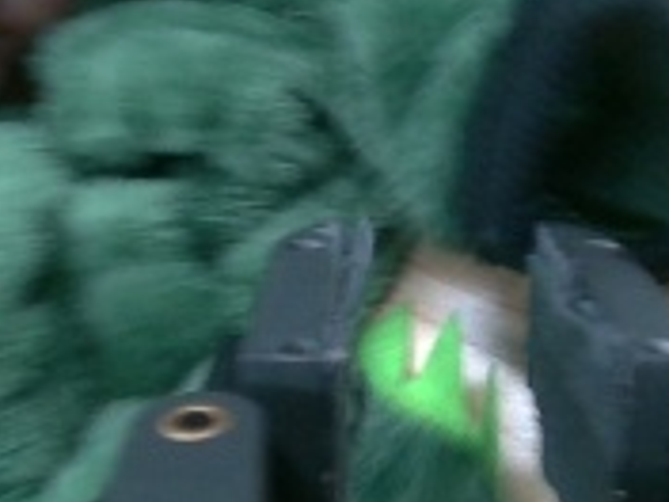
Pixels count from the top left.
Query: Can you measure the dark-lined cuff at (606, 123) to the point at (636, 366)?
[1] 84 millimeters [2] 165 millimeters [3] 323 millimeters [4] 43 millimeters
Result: 4
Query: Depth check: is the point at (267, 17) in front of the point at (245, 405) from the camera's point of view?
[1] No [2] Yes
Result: 1
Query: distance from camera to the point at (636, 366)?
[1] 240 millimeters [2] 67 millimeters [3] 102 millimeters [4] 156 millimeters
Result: 2
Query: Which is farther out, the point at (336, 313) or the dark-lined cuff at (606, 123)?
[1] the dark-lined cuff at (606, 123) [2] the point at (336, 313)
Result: 1
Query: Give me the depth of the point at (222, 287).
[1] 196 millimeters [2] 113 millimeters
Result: 2
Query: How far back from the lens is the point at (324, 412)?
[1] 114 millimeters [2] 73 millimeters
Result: 2
